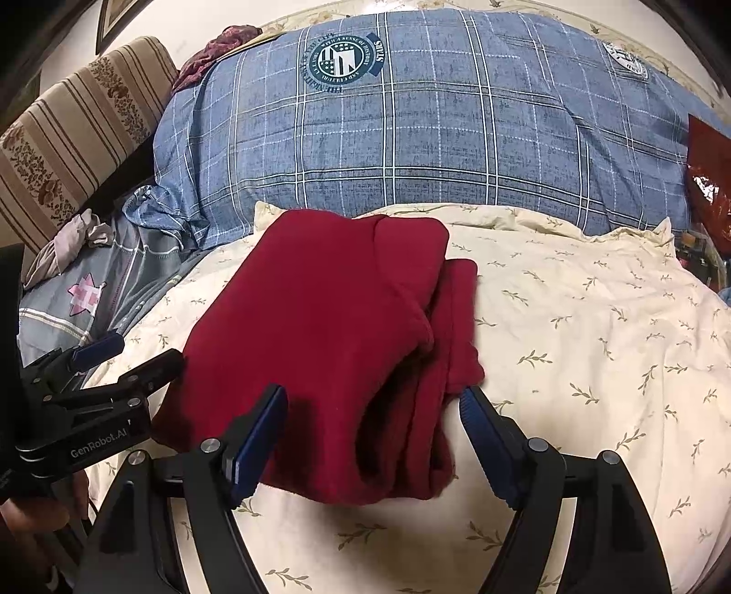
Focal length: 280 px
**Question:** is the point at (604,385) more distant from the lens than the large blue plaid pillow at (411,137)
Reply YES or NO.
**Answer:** NO.

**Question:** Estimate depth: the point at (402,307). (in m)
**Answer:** 0.148 m.

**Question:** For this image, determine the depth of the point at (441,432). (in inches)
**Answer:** 5.3 in.

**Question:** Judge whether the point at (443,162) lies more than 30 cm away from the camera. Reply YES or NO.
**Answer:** YES.

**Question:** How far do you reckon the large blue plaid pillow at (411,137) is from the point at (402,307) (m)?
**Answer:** 0.341 m.

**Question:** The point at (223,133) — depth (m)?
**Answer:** 0.425 m.

